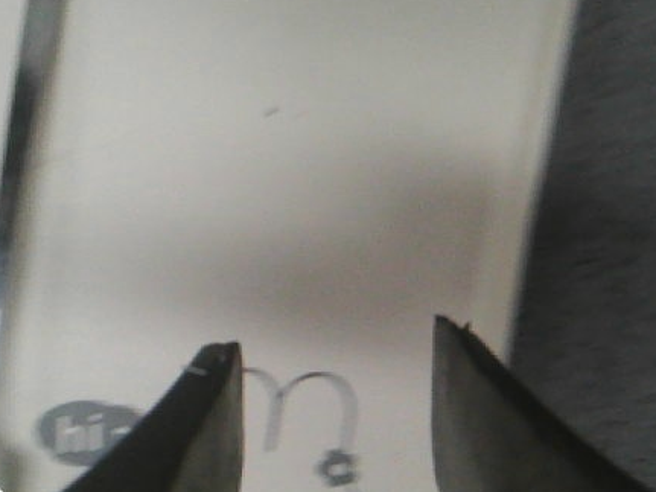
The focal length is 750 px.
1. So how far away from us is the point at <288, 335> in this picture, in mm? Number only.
224
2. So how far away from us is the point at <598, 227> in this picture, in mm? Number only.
234
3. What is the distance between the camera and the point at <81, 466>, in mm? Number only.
219
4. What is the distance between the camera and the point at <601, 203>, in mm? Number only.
233
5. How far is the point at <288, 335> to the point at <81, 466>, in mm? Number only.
68
